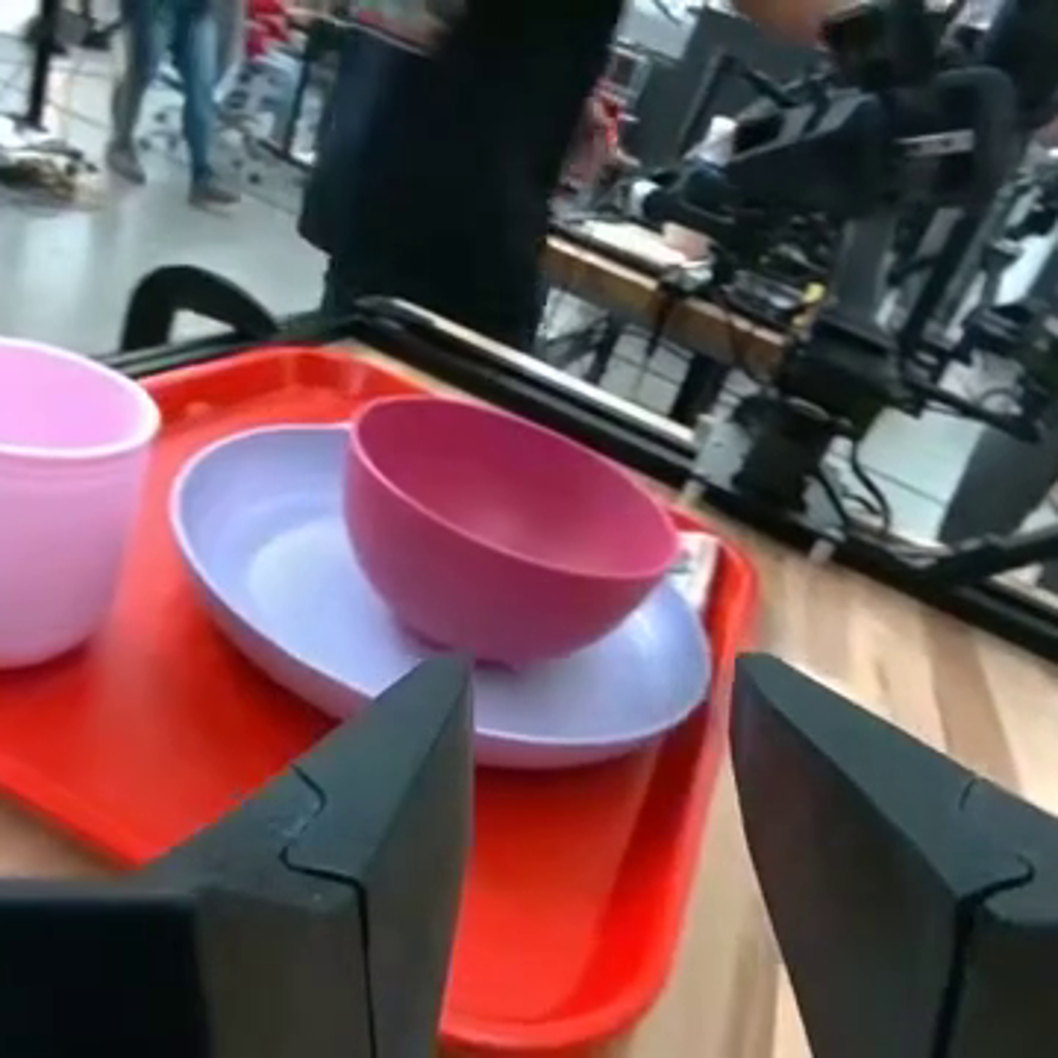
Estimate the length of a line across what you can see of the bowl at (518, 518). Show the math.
Actual span: about 12.6 cm
Edges: (345, 488), (651, 590)
Span in the image = sqrt((651 - 345)^2 + (590 - 488)^2) = 323 px
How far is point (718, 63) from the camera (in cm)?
278.7
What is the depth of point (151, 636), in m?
0.365
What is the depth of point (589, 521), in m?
0.461
